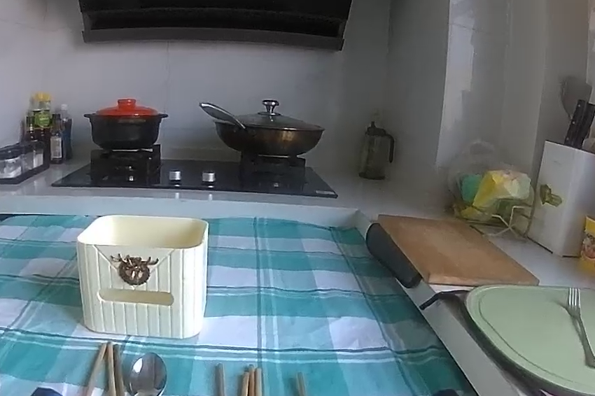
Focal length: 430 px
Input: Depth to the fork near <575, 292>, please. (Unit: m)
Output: 0.516 metres
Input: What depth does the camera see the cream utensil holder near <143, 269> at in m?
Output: 0.505 metres
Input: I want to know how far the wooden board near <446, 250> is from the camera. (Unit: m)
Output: 0.688 metres
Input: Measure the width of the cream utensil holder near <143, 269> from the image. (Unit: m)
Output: 0.160 metres
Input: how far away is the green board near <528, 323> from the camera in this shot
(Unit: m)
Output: 0.462 metres
